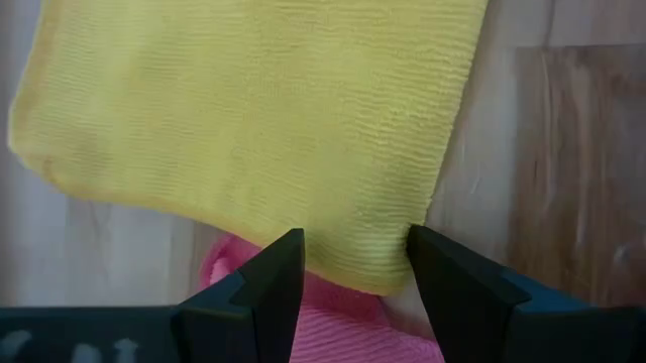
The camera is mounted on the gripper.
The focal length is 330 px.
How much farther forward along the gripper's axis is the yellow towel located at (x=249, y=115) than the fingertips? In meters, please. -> 0.035 meters from the fingertips.
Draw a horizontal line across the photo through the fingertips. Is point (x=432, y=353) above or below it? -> In the photo, point (x=432, y=353) is below the fingertips.
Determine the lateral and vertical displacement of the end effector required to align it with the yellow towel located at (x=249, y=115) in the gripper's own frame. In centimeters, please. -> You'd move 4.0 centimeters to the left and 3.7 centimeters up.
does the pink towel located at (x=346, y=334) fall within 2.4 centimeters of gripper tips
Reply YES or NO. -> NO.
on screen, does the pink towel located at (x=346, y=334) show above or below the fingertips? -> In the 2D image, the pink towel located at (x=346, y=334) is below the fingertips.
